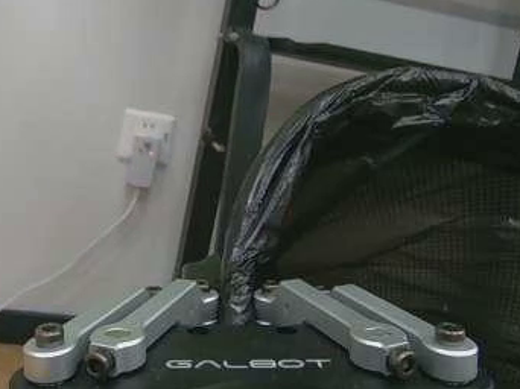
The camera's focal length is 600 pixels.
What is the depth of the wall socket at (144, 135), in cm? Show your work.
True span ≈ 8.3 cm
Opposite edges: (120, 133), (170, 139)
Apparent span = √((170 - 120)² + (139 - 133)²) = 50 px
Depth = focal length × true span / apparent span = 600 × 8.3 / 50 = 99.6 cm
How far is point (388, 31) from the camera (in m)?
1.041
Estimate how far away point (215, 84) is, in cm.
86.6
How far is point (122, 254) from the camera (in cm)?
103.1
